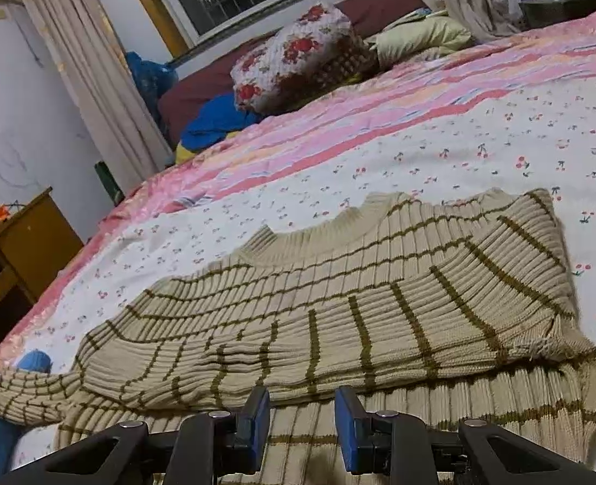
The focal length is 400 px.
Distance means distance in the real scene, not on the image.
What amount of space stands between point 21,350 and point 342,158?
2.062 ft

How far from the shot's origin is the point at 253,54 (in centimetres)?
164.8

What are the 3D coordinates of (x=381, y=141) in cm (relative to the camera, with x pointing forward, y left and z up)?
(54.0, -11.3, 14.1)

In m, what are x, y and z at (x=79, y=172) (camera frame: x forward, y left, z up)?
(2.215, 1.328, 0.468)

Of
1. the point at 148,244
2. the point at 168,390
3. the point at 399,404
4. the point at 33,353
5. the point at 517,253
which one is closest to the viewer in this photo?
the point at 399,404

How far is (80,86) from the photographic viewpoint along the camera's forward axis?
6.794 ft

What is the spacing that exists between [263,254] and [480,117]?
327mm

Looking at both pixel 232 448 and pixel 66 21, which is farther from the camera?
pixel 66 21

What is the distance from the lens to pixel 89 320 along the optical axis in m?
0.466

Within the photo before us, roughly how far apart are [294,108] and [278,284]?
1.405 meters

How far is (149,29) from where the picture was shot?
6.963 ft

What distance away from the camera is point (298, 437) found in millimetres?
180

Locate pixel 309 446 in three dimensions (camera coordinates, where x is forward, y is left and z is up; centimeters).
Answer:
(17.3, -0.5, -9.4)

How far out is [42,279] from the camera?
1286 millimetres

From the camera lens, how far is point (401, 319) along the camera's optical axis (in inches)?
8.38

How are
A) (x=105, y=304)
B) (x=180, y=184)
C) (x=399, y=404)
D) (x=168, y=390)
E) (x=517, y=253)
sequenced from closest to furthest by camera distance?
(x=399, y=404), (x=517, y=253), (x=168, y=390), (x=105, y=304), (x=180, y=184)

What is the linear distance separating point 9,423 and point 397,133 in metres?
0.593

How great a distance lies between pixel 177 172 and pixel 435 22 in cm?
111.6

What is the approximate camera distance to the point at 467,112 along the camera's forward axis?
1.660ft

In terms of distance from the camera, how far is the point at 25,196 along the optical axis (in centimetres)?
181.5

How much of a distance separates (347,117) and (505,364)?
651 mm

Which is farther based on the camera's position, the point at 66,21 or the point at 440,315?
the point at 66,21

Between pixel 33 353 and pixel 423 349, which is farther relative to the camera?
pixel 33 353
